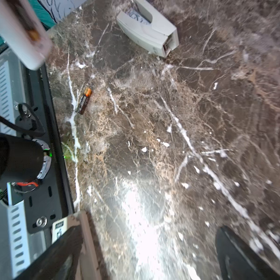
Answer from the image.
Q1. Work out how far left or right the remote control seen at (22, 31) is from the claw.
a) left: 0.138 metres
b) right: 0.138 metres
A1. a

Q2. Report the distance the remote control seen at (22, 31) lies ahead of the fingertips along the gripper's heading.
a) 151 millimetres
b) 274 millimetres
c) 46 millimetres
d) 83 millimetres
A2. a

